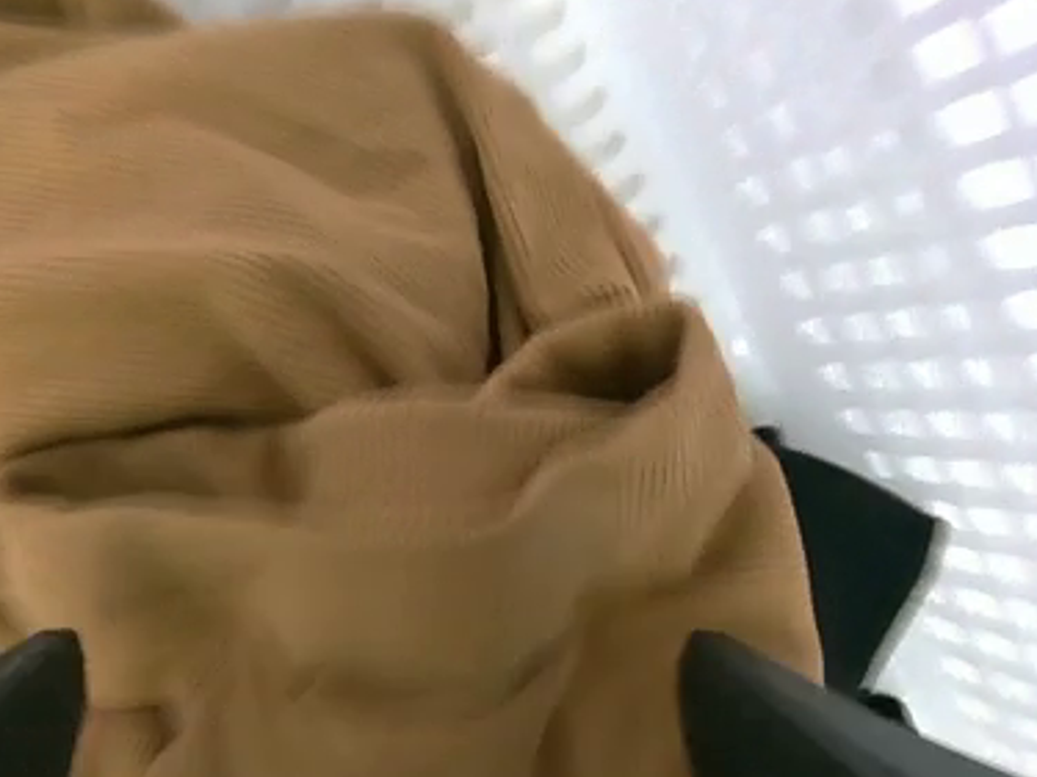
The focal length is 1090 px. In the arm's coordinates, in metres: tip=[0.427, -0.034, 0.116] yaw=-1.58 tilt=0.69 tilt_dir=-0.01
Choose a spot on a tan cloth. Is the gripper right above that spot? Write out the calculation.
Tan cloth: pixel (244, 355)
Spot straight below the gripper: (379, 659)
Offset right in the picture ≈ -0.020 m
Offset up in the picture ≈ 0.041 m
Picture right, in the arm's axes = (cos(yaw), sin(yaw)) = (cos(-1.58), sin(-1.58)) = (-0.009, -1.000)
Picture up, in the arm's axes = (-sin(yaw), cos(yaw)) = (1.000, -0.009)
Move = offset right × picture right + offset up × picture up = -0.020 × (-0.009, -1.000) + 0.041 × (1.000, -0.009) = (0.041, 0.020) m
New position = tip + move = (0.427, -0.034) + (0.041, 0.020) = (0.468, -0.014) m
Distance to move = √(0.041² + 0.020²) = 0.046 m
Lined up (within 0.02 m)? 0.046 ≥ 0.02, so no
